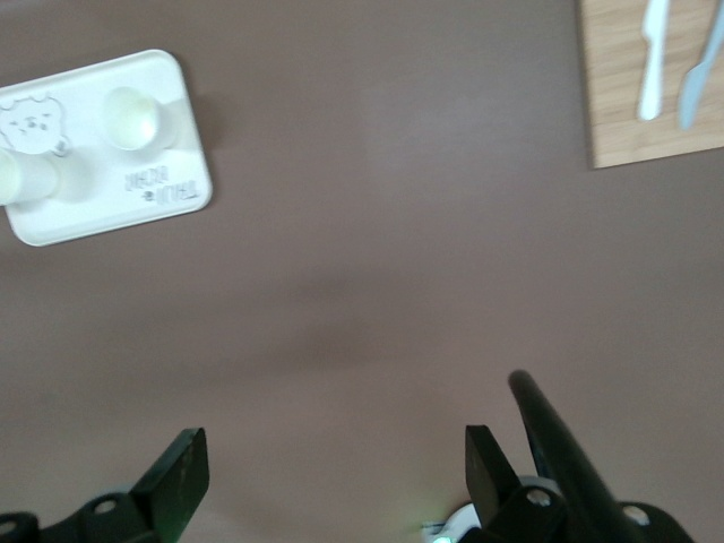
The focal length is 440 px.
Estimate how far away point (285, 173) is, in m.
0.613
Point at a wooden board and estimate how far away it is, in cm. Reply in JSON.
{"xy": [622, 138], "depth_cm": 56.6}
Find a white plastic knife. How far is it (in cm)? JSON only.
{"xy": [652, 110], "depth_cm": 55.6}
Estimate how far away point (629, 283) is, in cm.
61.0
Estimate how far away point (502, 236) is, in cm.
61.0
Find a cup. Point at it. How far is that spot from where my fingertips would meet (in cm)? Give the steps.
Where the fingertips would meet: pixel (335, 432), depth ≈ 16.4 cm
Cup: pixel (137, 123), depth ≈ 57.8 cm
Forward = object depth - fingertip depth = 57.8 - 16.4 = 41.4 cm
Right of the fingertips ≈ -29.1 cm
Down from the fingertips ≈ -25.9 cm
Distance = √(forward² + right² + down²) = √(41.4² + (-29.1)² + (-25.9)²) = 56.8 cm
